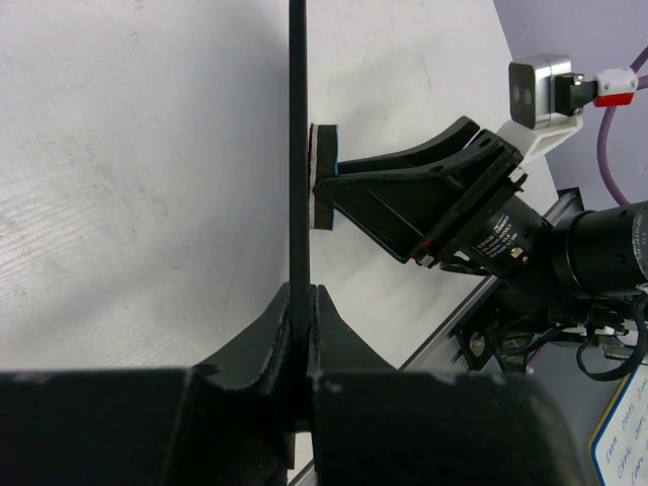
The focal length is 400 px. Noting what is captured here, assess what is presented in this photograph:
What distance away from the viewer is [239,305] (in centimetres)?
32.8

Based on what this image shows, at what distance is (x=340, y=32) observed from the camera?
41.5cm

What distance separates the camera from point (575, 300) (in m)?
0.30

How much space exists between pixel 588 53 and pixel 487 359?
0.49 meters

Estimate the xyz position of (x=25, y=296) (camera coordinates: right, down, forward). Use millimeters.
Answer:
(-185, 30, 246)

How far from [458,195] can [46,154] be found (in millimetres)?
269

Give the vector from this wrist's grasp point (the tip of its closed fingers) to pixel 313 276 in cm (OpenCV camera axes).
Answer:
(-0.3, 1.0, 22.1)

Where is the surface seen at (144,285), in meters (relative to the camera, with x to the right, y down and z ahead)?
(-0.128, 0.027, 0.286)

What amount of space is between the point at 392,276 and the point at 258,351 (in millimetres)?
357

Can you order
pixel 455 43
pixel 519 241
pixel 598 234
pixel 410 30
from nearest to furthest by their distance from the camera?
pixel 598 234 < pixel 519 241 < pixel 410 30 < pixel 455 43

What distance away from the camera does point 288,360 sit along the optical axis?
0.09m

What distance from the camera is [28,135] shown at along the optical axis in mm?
253

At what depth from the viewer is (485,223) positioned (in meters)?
0.27

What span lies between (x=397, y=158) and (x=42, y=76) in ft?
0.81

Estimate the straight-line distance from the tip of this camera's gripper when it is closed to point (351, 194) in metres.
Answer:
0.13

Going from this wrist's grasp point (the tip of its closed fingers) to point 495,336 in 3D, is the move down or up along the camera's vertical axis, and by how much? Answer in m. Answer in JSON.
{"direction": "down", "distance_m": 0.097}

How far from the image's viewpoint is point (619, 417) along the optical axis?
0.71m

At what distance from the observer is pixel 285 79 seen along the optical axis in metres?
0.37

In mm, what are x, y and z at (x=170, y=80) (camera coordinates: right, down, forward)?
(-118, -130, 308)

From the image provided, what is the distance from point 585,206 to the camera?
701 millimetres

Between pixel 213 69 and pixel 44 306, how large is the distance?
0.22 metres

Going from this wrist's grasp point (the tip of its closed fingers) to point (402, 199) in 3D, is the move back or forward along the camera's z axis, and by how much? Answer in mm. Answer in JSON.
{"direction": "forward", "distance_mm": 113}

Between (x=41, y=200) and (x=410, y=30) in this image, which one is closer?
(x=41, y=200)

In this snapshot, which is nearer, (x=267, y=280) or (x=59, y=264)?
(x=59, y=264)

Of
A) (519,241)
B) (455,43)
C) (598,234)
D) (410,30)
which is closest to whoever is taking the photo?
(598,234)

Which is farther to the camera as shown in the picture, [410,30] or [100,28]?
[410,30]

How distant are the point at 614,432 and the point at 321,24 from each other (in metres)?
0.81
